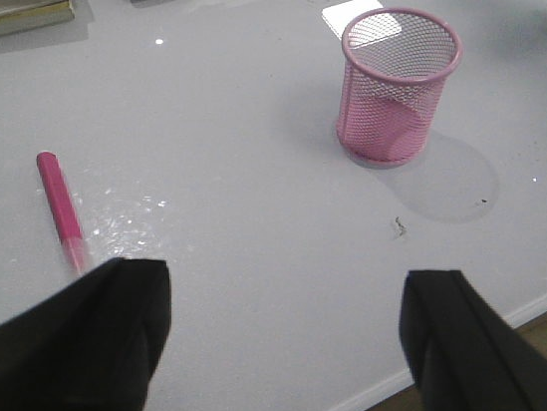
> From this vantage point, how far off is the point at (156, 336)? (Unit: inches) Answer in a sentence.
The range from the camera to the point at (156, 336) is 4.2 inches.
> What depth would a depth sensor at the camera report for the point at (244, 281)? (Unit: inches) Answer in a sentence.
The camera is separated from the point at (244, 281) by 14.2 inches.
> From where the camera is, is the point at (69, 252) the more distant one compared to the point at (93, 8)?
Nope.
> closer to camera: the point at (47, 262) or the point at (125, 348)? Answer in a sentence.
For the point at (47, 262) versus the point at (125, 348), closer to the camera is the point at (125, 348).
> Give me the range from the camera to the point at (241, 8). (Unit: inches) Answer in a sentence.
Seen from the camera, the point at (241, 8) lies at a depth of 21.7 inches.
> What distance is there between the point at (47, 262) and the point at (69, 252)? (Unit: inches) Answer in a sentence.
Measured point to point, the point at (47, 262) and the point at (69, 252) are 0.8 inches apart.
